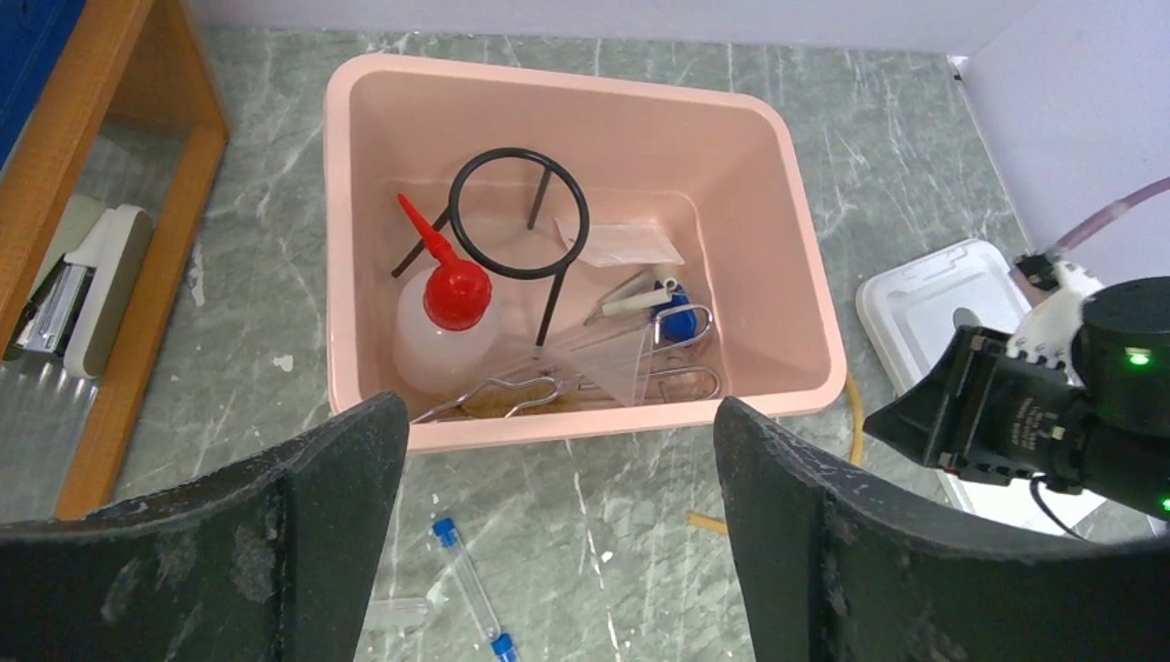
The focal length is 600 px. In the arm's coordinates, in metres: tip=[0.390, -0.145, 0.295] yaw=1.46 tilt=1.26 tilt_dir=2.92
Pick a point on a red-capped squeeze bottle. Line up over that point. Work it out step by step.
Red-capped squeeze bottle: pixel (449, 311)
Going straight down, the gripper lands at: (442, 496)
Error right in the image ≈ -0.018 m
Error up in the image ≈ 0.080 m
Image right, in the arm's axes = (cos(yaw), sin(yaw)) = (cos(1.46), sin(1.46)) = (0.111, 0.994)
Image up, in the arm's axes = (-sin(yaw), cos(yaw)) = (-0.994, 0.111)
Move = error right * image right + error up * image up = -0.018 * (0.111, 0.994) + 0.080 * (-0.994, 0.111) = (-0.082, -0.009) m
Goal = tip + move = (0.390, -0.145) + (-0.082, -0.009) = (0.308, -0.154) m
Distance to move = sqrt((-0.082)^2 + (-0.009)^2) = 0.082 m
Already lined up (within 0.02 m)? 0.082 >= 0.02, so no
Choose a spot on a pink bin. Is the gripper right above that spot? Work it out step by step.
Pink bin: pixel (676, 155)
Going straight down, the gripper lands at: (442, 496)
Error right in the image ≈ 0.137 m
Error up in the image ≈ 0.241 m
Image right, in the arm's axes = (cos(yaw), sin(yaw)) = (cos(1.46), sin(1.46)) = (0.111, 0.994)
Image up, in the arm's axes = (-sin(yaw), cos(yaw)) = (-0.994, 0.111)
Move = error right * image right + error up * image up = 0.137 * (0.111, 0.994) + 0.241 * (-0.994, 0.111) = (-0.224, 0.163) m
Goal = tip + move = (0.390, -0.145) + (-0.224, 0.163) = (0.166, 0.018) m
Distance to move = sqrt((-0.224)^2 + 0.163^2) = 0.277 m
Lined up (within 0.02 m)? 0.277 >= 0.02, so no
